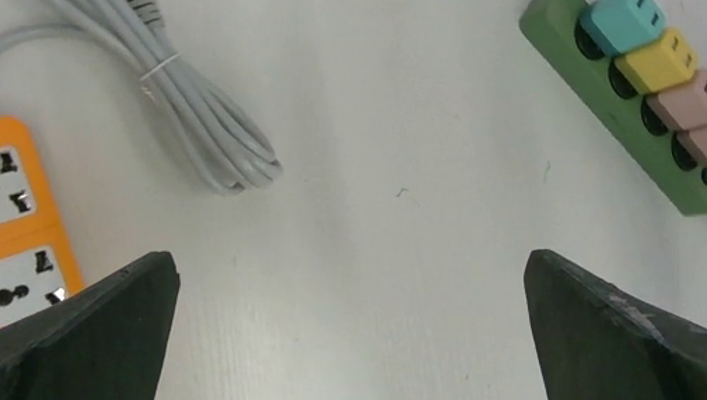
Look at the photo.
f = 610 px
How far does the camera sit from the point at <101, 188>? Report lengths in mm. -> 327 mm
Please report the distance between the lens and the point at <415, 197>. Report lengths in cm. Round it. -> 42 cm
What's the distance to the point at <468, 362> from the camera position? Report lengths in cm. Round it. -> 42 cm
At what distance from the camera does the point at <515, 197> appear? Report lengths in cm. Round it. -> 46 cm
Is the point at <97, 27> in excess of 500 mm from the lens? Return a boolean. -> false
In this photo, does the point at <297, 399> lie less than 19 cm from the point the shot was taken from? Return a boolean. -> false
